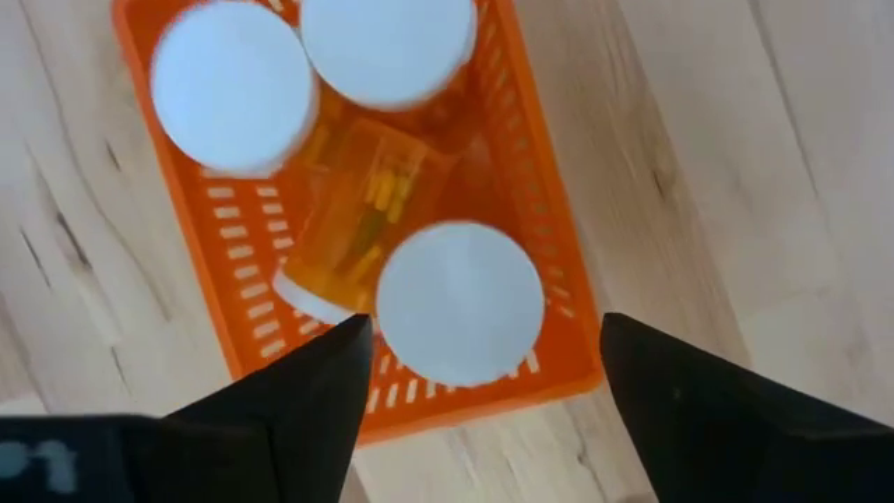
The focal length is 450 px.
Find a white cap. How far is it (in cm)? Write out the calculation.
Position in the image: (233, 78)
Edge pixels: (171, 26), (296, 145)
Span in the image = sqrt((296 - 171)**2 + (145 - 26)**2) = 173 px
Actual span ~ 4.5 cm
Depth = focal length * actual span / span in the image = 450 * 4.5 / 173 = 11.7 cm
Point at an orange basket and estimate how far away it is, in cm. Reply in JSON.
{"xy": [240, 215], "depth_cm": 16.1}
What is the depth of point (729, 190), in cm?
17.7
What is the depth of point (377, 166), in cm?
16.9
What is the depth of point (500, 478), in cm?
19.8
